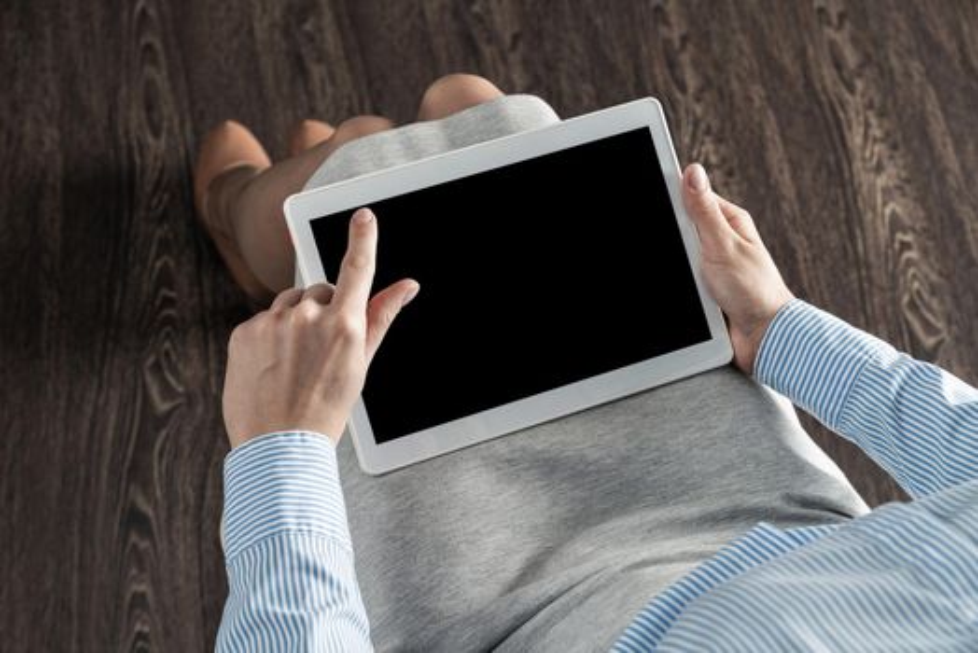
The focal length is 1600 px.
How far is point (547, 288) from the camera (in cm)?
102.6
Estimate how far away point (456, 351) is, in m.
1.015
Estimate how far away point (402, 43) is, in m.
1.492
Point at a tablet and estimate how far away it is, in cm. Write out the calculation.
Position in the image: (521, 282)
Opposite edges: (372, 364), (685, 219)
Span in pixels = √((685 − 372)² + (364 − 219)²) = 345 px
Real span ≈ 22.0 cm
Depth = focal length × real span / span in pixels = 1600 × 22.0 / 345 = 102.0 cm
